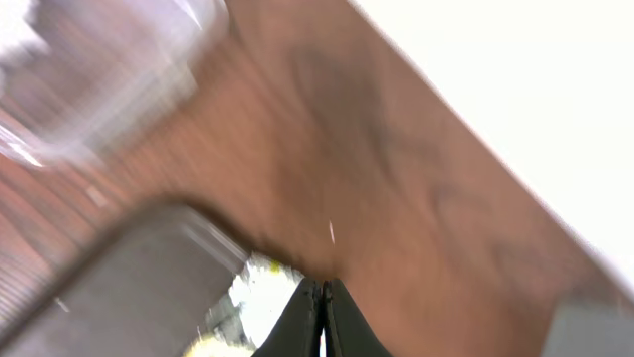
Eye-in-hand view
Q: How much distance separates the camera from the spot at column 45, row 27, in meters?
A: 0.226
Q: How far does the spot at column 119, row 293 lie from the point of view of this shot, in meters?
A: 0.225
Q: Range to the spot at column 395, row 274, in meters?
A: 0.316
Q: How far is the spot at column 568, row 165 from me, looking through this camera, in meters?
A: 0.353
Q: Estimate the real-world distance between the spot at column 20, row 41 and the spot at column 568, row 165. Measure in meters.
A: 0.500
Q: In this picture, how far from the camera is the spot at column 535, row 284, in meters?
A: 0.392
